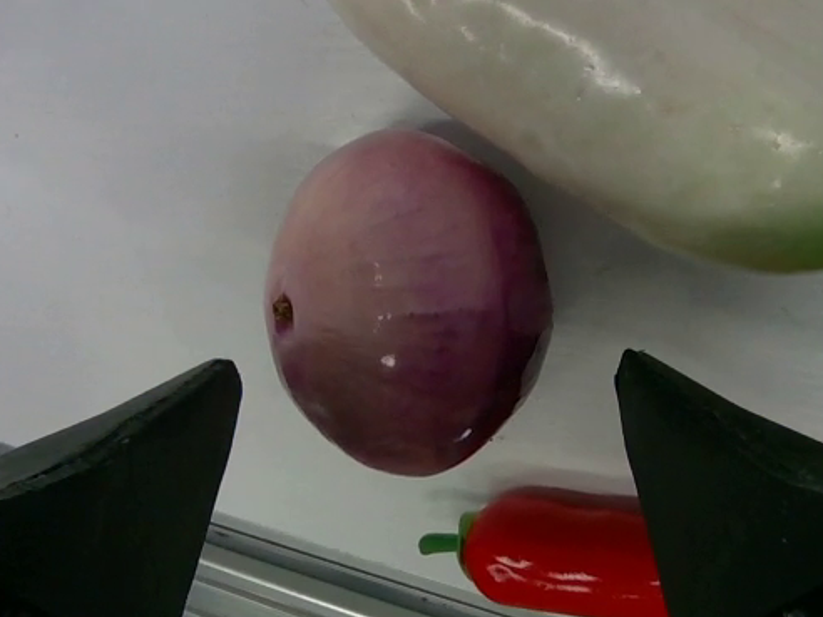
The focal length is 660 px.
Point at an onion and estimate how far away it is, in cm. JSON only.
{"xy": [407, 296], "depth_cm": 12.0}
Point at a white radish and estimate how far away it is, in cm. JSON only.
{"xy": [671, 45], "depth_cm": 9.5}
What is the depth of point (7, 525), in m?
0.07
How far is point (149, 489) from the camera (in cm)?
10.5
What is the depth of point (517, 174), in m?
0.17
